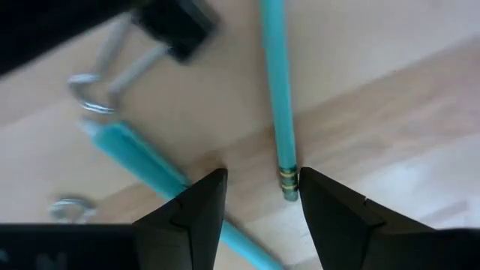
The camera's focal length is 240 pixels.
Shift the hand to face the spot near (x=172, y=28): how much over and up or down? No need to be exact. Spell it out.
left: thirty-three millimetres / up: sixty-two millimetres

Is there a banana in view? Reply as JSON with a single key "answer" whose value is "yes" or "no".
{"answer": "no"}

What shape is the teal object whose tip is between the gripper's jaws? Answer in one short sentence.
It is long, thin and straight, like a rod.

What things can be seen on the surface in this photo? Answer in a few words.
Two teal sticks, a black object with metal wire loops, a small metal loop

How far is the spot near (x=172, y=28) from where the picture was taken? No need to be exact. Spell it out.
eighty millimetres

